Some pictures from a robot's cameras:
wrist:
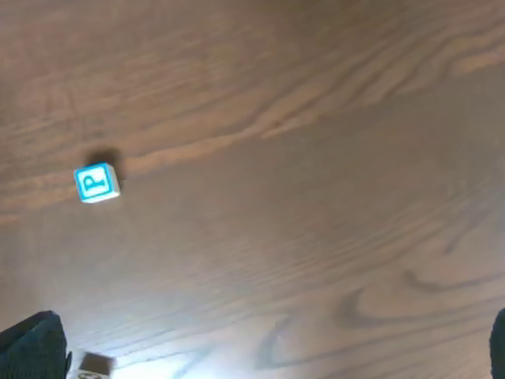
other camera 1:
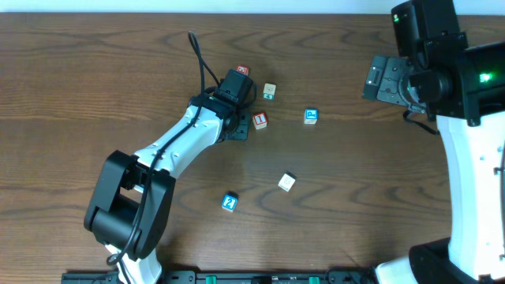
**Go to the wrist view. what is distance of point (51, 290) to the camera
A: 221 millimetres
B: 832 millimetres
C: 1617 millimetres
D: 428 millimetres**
D

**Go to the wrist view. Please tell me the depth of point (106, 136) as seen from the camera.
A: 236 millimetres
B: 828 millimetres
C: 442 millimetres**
C

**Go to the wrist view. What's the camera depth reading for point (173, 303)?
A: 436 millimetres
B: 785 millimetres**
A

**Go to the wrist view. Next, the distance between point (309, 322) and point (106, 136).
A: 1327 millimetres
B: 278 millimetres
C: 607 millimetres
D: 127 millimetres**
B

